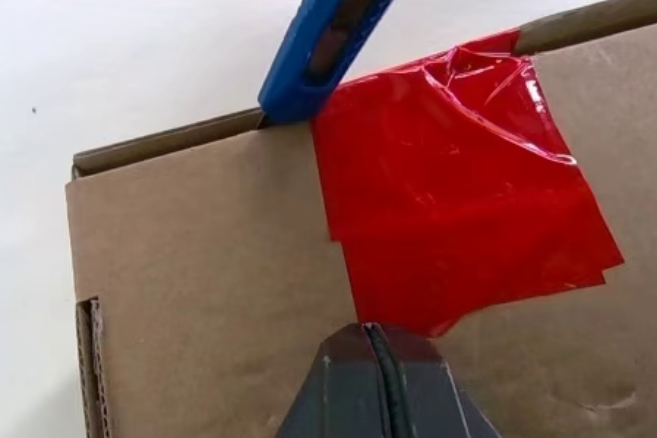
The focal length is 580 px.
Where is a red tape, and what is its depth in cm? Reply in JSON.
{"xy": [455, 182], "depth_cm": 11.0}
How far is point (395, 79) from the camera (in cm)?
11.9
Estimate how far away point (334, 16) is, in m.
0.101
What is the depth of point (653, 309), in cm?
9.9
